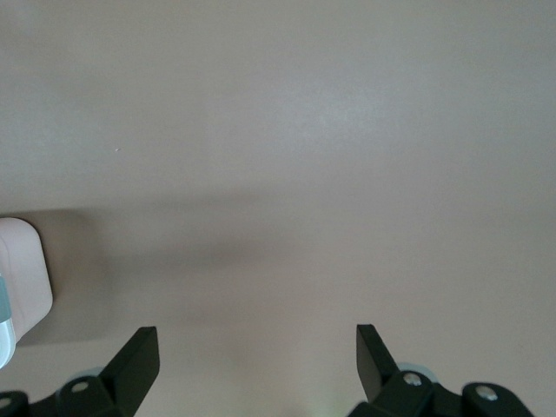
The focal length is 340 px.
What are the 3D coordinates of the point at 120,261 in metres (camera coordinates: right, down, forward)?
(-0.293, 0.095, 0.613)

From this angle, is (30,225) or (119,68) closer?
(119,68)

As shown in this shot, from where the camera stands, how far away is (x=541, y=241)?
0.614 m

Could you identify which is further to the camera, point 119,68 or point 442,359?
point 442,359

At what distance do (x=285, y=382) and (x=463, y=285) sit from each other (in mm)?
392

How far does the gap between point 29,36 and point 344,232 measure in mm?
619

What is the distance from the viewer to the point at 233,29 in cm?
54.3

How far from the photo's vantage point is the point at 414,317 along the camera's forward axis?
2.098 ft

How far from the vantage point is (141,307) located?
0.630m

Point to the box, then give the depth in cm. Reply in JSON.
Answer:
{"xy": [23, 278], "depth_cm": 53.2}

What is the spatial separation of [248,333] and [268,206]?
0.819ft

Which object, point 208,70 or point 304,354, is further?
point 304,354

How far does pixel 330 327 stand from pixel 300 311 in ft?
0.221

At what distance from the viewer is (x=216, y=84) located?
559 millimetres

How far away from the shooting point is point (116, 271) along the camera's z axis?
2.024 ft

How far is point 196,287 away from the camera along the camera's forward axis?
62.4cm

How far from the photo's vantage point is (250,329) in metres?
0.641

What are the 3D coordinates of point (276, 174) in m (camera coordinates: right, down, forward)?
(-0.006, -0.062, 0.587)
